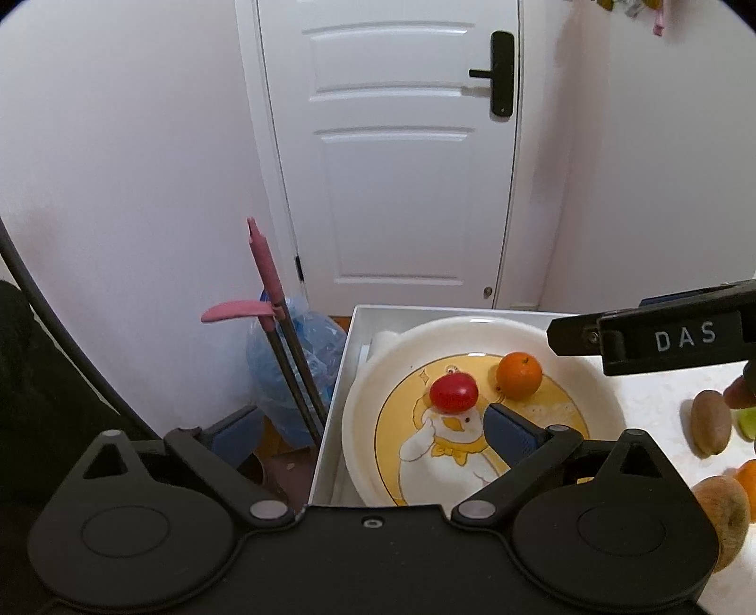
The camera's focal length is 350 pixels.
Which side edge of the frame is the orange at (518,372) closest to: left or right?
Answer: right
Suppose someone pokes the orange at (518,372) so it slides left in the picture; does it go away from the centre or toward the centre of the frame?
Answer: toward the centre
